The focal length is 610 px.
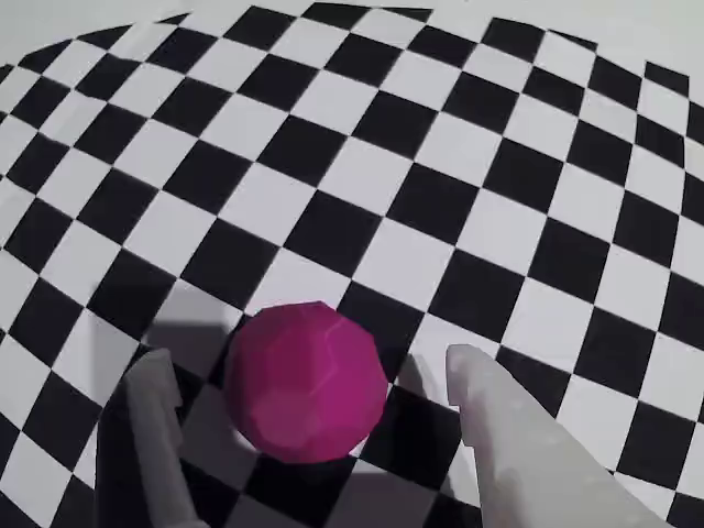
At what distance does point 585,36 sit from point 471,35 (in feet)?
0.151

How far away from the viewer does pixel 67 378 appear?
5.18 inches

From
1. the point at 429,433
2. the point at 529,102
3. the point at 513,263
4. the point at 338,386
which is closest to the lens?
the point at 338,386

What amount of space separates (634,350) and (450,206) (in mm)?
64

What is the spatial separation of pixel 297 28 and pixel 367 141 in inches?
2.23

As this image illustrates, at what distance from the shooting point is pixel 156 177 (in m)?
0.161

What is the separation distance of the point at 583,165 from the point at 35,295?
0.543ft

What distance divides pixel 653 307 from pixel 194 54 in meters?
0.165

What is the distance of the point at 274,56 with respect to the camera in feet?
0.607

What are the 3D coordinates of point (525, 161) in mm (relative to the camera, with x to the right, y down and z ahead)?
(38, -29, 172)

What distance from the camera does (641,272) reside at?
157mm

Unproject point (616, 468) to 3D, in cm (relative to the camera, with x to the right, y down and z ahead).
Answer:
(5.5, 5.2, 13.2)

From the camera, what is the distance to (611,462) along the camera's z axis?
13.3 centimetres

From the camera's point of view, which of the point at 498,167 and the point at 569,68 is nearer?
the point at 498,167

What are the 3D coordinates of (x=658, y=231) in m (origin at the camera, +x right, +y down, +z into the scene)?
(0.078, -0.008, 0.164)

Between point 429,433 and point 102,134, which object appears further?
point 102,134

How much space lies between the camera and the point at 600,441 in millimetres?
136

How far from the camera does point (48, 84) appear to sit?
0.176 meters

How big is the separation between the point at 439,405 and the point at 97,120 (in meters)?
0.137

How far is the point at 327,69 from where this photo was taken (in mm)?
183

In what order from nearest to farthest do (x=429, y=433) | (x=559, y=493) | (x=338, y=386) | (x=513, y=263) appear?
1. (x=559, y=493)
2. (x=338, y=386)
3. (x=429, y=433)
4. (x=513, y=263)

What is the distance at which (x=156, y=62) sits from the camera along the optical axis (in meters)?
0.182

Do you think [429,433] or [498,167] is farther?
[498,167]
